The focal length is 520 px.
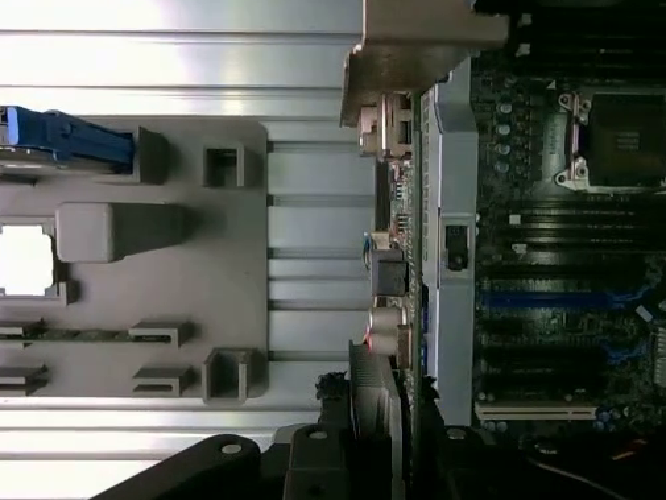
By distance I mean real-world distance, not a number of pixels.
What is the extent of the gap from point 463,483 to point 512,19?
13.58 inches

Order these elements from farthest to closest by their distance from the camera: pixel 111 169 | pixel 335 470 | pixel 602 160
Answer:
pixel 602 160 → pixel 111 169 → pixel 335 470

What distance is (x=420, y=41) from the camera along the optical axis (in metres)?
0.08

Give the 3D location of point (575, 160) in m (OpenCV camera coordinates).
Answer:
(0.174, -0.064, 0.365)

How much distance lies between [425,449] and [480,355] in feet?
0.93

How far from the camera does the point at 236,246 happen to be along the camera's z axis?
0.39 m

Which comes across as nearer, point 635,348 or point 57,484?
point 635,348

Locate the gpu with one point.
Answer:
(391, 304)

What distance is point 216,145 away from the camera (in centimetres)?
34.5

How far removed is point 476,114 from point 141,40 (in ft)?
0.82

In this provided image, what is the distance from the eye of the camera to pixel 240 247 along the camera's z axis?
1.280ft

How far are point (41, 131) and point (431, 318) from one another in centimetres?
19.7

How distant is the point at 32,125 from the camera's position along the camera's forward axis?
23.2cm

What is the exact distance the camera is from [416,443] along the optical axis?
0.376 feet

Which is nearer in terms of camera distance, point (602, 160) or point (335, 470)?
point (335, 470)

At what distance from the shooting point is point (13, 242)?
0.38 metres

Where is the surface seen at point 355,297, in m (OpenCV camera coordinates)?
(0.017, 0.036, 0.395)

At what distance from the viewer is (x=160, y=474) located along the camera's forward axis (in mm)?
92
